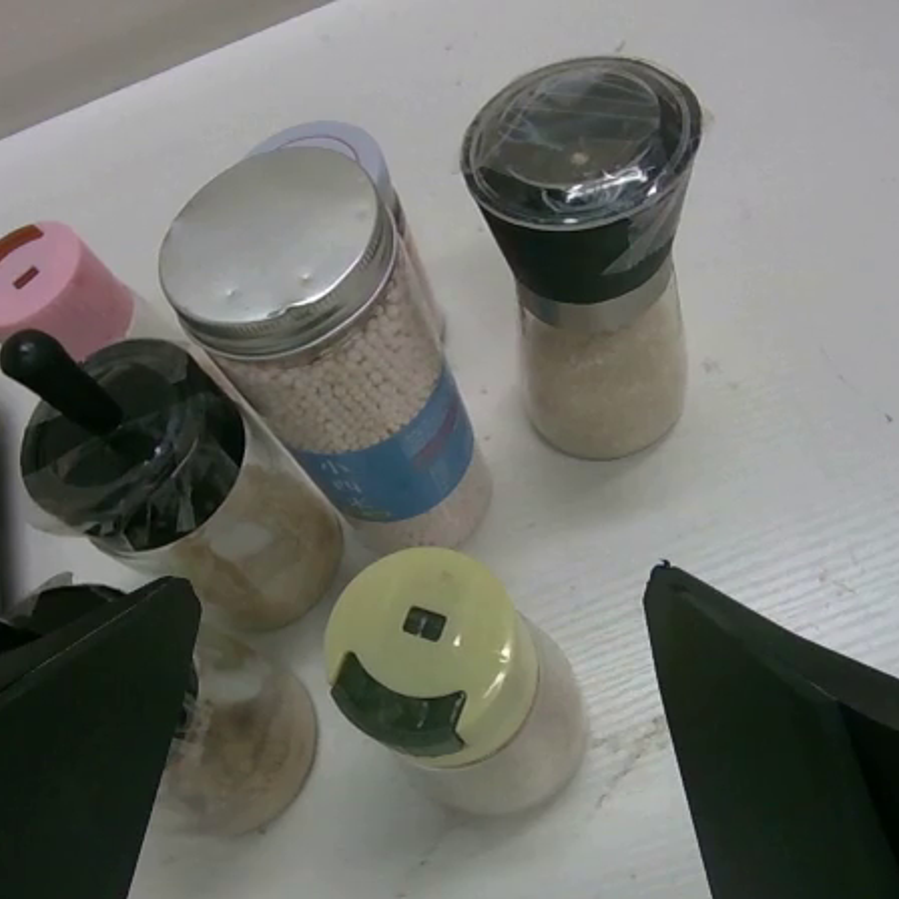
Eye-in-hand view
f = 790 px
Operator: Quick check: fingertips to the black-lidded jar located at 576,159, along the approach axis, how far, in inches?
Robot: 4.4
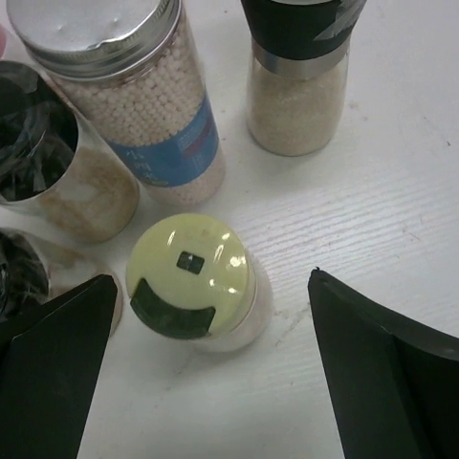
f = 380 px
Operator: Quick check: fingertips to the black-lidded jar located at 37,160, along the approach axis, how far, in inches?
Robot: 1.9
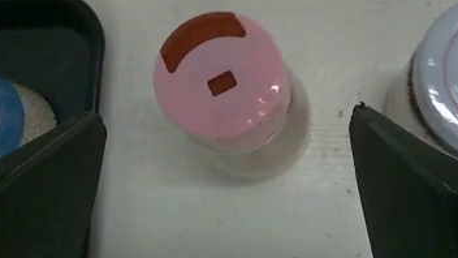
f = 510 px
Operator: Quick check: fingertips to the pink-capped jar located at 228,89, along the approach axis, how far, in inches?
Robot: 0.9
